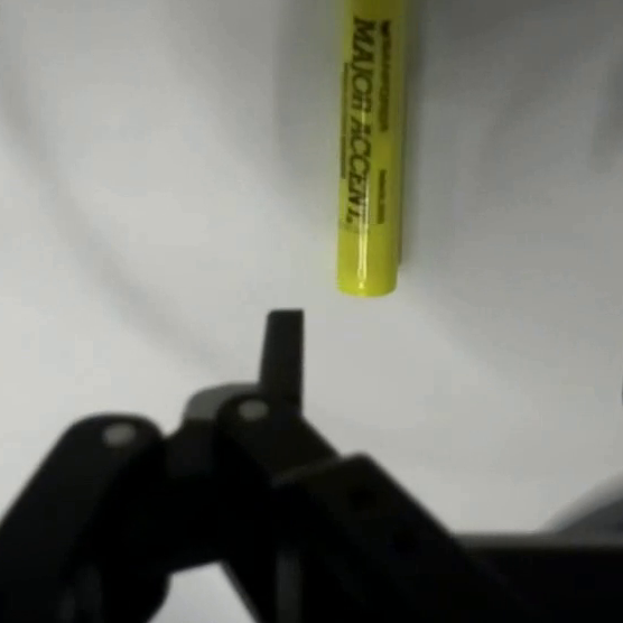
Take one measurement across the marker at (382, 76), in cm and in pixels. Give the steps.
True span ≈ 1.7 cm
Endpoints: (341, 76), (406, 76)
Span in the image = 406 − 341 = 65 px
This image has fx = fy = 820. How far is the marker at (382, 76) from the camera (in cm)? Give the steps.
Depth = focal length × true span / span in the image = 820 × 1.7 / 65 = 21.4 cm
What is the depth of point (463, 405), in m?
0.270
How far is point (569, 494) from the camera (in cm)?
28.5
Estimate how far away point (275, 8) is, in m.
0.221
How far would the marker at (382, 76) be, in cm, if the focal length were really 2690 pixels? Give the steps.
Depth = focal length × true span / span in the image = 2690 × 1.7 / 65 = 70.4 cm
